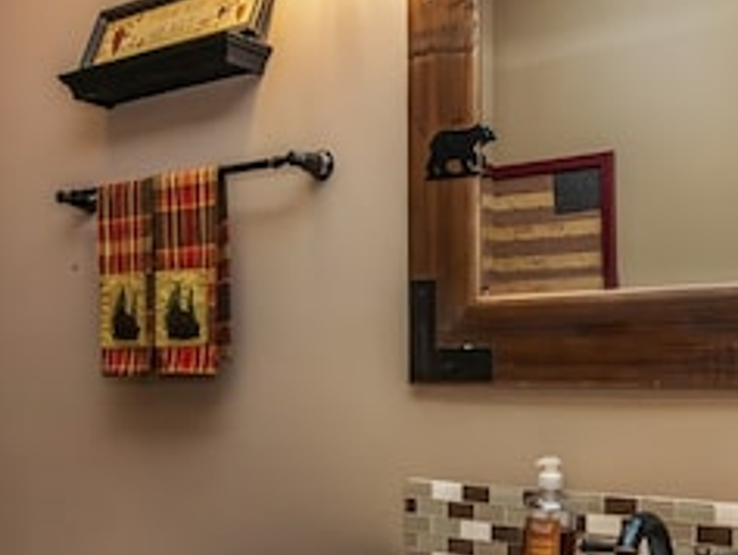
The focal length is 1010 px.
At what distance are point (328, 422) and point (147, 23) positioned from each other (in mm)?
908

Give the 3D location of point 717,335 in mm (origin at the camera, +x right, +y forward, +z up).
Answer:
(473, 1323, -79)

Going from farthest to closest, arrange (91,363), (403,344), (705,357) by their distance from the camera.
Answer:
(91,363)
(403,344)
(705,357)

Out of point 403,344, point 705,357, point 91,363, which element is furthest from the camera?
point 91,363

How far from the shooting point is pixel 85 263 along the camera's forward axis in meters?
2.28

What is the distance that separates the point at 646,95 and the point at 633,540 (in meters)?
0.65

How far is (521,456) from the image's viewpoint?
1528 mm

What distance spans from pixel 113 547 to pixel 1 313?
64cm

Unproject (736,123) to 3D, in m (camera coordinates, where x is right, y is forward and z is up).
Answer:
(0.51, 1.39, 0.21)

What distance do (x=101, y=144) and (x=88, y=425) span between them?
598 millimetres

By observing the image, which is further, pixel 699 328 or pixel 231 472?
pixel 231 472

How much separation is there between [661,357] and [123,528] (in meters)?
1.26

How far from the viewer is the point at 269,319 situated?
6.27ft

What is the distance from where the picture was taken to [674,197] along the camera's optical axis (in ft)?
4.70

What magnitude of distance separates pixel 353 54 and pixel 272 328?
0.51 meters

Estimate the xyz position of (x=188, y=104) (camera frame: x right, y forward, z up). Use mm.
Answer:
(-346, 2106, 333)

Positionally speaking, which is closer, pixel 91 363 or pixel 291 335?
pixel 291 335

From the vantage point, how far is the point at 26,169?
2437 mm

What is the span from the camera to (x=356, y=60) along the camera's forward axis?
1.81 m

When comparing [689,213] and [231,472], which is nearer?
[689,213]

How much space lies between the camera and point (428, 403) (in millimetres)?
1651

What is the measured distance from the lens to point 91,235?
2.28m

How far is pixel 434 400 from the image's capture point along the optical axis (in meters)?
1.64
